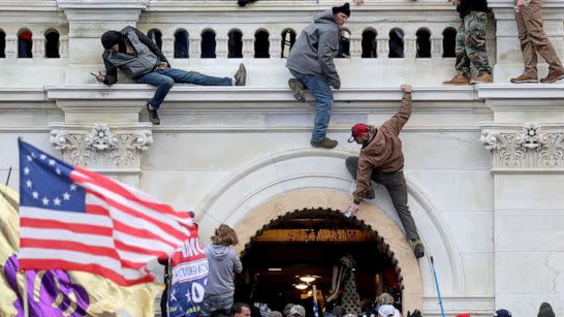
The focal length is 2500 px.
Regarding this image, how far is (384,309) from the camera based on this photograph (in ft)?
105

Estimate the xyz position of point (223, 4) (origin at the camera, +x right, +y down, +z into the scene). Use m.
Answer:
(-0.78, -2.06, 33.50)

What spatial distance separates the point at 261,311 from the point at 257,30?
3.77m

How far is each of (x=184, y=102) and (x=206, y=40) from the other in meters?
1.13

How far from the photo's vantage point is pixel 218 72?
110ft

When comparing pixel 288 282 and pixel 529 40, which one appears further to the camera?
pixel 288 282

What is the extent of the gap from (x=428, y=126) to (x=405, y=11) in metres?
1.59

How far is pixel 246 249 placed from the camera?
3387cm

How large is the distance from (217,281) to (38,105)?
11.3ft

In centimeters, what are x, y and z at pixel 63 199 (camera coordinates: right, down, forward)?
(-225, 43, 2580)

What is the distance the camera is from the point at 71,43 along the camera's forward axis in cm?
3341

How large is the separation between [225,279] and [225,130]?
82.4 inches

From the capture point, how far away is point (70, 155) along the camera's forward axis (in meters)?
33.1

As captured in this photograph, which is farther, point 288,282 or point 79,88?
point 288,282

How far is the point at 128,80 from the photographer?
33.3 m

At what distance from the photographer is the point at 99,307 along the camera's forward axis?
27546 mm

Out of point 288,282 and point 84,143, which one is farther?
point 288,282

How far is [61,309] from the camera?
27062 mm

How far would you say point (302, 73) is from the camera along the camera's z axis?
108 ft

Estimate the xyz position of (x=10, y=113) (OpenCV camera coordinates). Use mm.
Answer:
(-3625, -608, 33441)

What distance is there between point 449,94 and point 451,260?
220 cm
